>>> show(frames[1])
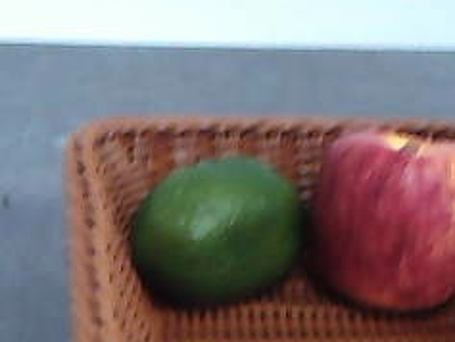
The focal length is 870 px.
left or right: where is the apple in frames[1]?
right
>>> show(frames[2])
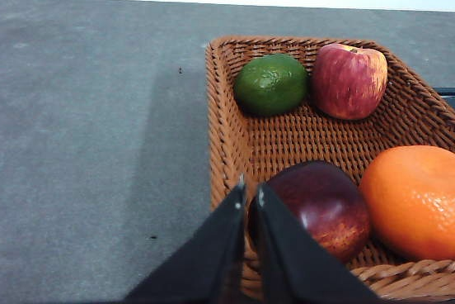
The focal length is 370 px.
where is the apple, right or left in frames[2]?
right
